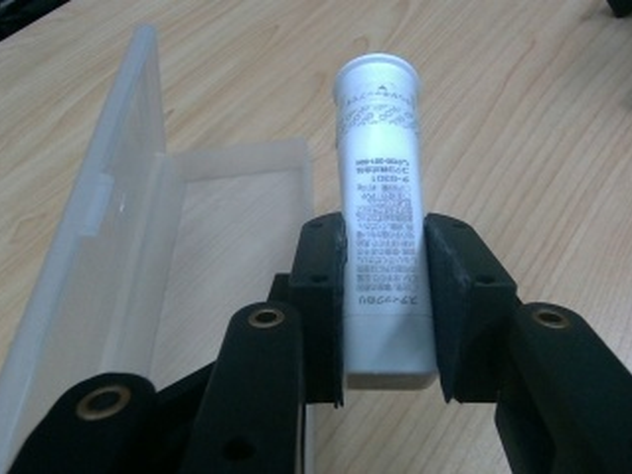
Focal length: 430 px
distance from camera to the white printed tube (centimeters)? roughly 10.0 centimetres
